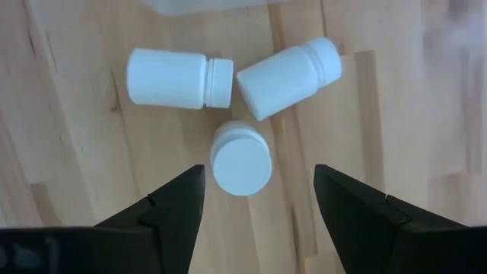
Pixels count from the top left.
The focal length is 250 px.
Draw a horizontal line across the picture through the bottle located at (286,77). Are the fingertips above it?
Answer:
No.
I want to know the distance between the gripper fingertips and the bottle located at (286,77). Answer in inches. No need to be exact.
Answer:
It measures 3 inches.
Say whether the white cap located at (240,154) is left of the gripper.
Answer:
yes
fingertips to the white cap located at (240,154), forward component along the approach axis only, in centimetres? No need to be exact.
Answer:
Roughly 4 centimetres ahead of the tips.
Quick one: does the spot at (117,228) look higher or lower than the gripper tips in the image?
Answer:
In the image, the spot at (117,228) appears lower than the gripper tips.
